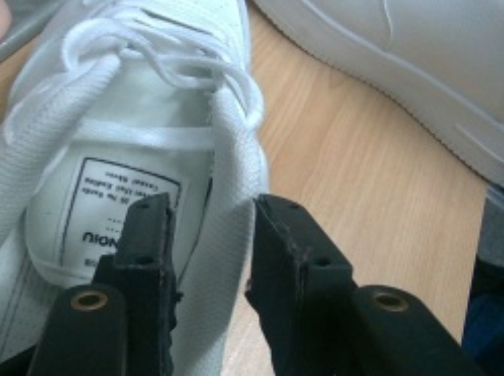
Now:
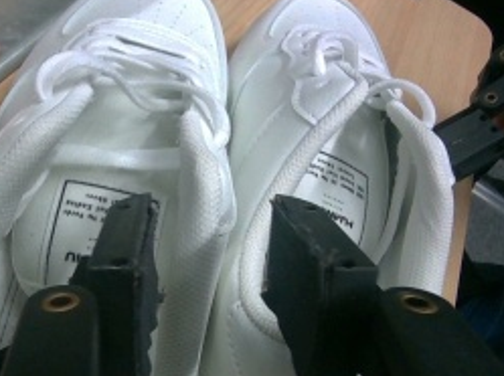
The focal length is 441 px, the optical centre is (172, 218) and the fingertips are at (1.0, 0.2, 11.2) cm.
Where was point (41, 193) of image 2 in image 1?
[59, 169]
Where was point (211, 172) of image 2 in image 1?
[251, 153]
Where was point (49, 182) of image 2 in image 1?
[68, 159]
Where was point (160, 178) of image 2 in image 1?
[185, 160]
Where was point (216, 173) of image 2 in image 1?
[256, 154]
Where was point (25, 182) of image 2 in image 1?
[48, 155]
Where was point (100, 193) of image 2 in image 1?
[120, 172]
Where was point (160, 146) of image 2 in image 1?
[187, 125]
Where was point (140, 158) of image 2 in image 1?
[166, 137]
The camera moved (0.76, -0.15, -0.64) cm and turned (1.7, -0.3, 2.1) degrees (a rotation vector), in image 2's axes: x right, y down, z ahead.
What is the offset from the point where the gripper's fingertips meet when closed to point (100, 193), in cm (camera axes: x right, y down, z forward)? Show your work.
Match in image 1: (120, 172)
Lens distortion: small
With the camera's turn undone = (120, 172) rotated by (-1.7, 0.3, -2.1) degrees = (121, 187)
Disparity in x = 121 - 100 = 21 px
Pixels from centre = 121 - 172 = -51 px
Depth = (focal length * move right - pixels from centre * move ahead) / disparity = (441 * 0.76 - (-51) * (-0.64)) / 21 = (335.16 - 32.64) / 21 = 302.52 / 21 = 14.4 cm
Right of the camera = (x - centre x) * depth / focal length = (100 - 172) * 14.4 / 441 = -2.4 cm
Down from the camera = (y - centre y) * depth / focal length = (193 - 218) * 14.4 / 441 = -0.8 cm
Offset = (right, down, depth) - fingertips = (-2.4, -0.8, 14.4) - (1.0, 0.2, 11.2) = (-3.4, -1.0, 3.2) cm
Between the fingers? no
